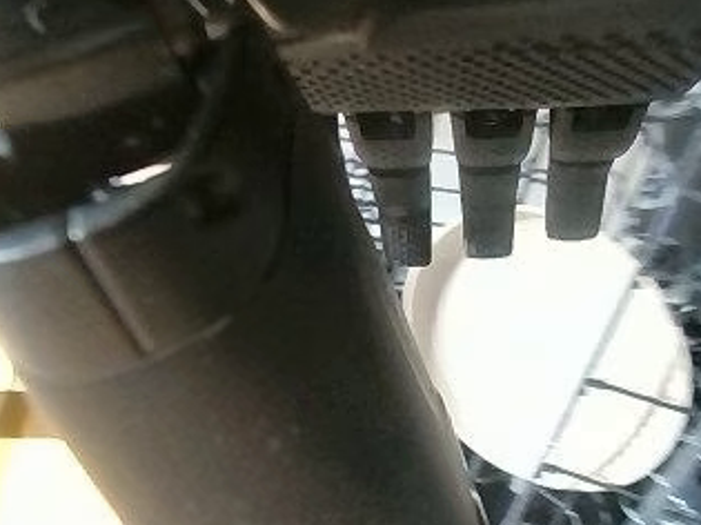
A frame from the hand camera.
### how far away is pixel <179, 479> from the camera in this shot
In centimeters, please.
6.1

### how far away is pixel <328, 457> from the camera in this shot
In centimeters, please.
6.2

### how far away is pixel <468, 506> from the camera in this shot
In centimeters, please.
7.7

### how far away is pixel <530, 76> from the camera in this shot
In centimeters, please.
6.6

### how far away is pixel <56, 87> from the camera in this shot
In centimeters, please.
5.4

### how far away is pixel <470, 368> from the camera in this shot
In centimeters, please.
45.6

